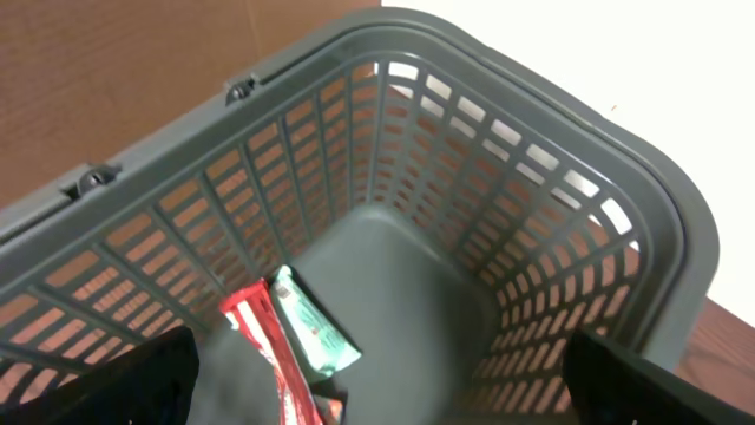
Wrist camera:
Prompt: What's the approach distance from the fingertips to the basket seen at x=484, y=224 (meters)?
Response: 0.282

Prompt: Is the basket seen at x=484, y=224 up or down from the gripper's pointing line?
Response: down

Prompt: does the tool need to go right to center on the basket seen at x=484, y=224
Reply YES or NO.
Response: YES

